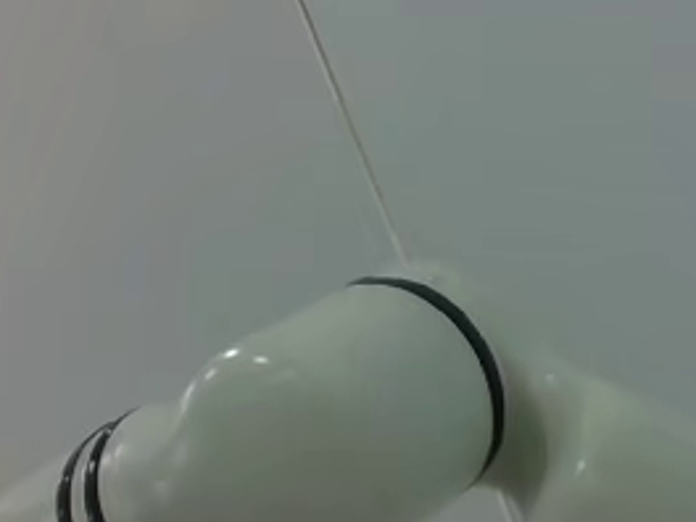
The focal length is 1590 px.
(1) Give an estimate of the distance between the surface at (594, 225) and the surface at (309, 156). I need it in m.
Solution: ~0.160 m
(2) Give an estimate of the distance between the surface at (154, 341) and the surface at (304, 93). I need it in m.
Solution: ~0.157 m
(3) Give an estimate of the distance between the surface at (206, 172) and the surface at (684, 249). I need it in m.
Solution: ~0.264 m
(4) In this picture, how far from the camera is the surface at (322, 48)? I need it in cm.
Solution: ~88.9 cm
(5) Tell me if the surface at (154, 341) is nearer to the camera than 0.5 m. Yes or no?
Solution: no
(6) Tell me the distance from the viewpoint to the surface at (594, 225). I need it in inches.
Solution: ~34.4 in
